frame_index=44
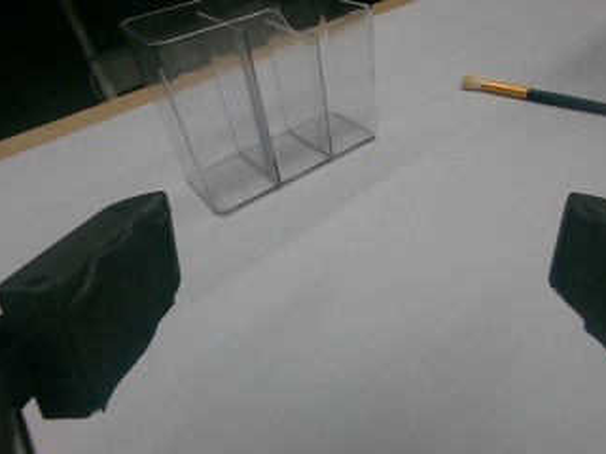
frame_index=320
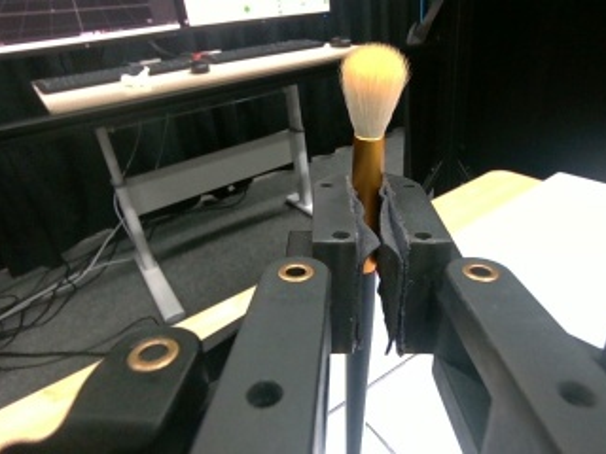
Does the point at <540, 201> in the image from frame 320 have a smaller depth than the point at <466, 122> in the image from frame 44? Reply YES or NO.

NO

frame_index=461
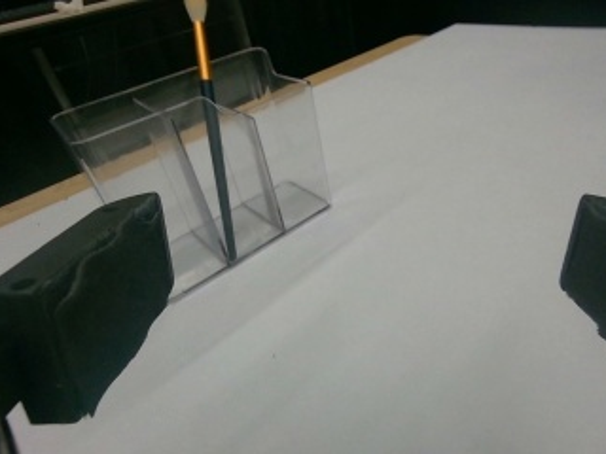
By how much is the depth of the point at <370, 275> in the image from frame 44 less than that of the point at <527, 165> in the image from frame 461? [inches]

3.3

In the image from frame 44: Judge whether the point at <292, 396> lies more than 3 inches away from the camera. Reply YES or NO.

YES

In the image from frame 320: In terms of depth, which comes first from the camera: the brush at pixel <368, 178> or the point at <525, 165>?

brush at pixel <368, 178>

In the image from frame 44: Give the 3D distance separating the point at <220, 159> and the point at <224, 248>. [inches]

1.9

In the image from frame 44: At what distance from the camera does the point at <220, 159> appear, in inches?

9.1

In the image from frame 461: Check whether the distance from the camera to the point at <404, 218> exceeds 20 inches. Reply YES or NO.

NO

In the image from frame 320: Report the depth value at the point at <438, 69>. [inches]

53.2

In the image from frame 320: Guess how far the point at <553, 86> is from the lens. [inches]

40.6

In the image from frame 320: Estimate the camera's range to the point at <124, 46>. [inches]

56.2

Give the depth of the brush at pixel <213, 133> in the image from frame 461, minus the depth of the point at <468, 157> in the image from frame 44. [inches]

-1.7

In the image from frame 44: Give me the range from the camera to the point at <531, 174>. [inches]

9.2

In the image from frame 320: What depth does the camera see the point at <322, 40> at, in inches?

83.4

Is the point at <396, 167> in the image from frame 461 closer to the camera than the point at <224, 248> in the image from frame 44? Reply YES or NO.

NO

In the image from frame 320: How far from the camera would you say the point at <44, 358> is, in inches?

53.7

